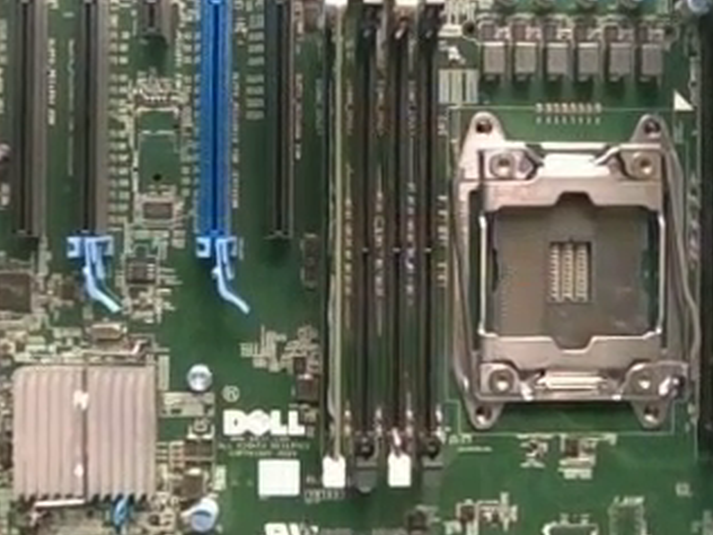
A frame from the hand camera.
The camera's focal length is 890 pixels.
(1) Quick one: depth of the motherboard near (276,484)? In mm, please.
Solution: approximately 295 mm
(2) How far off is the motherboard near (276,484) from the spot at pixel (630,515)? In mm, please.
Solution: approximately 118 mm
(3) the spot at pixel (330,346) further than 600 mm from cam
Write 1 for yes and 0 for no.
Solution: 0
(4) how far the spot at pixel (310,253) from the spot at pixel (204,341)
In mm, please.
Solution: approximately 45 mm
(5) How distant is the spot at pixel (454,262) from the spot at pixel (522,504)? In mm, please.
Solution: approximately 83 mm
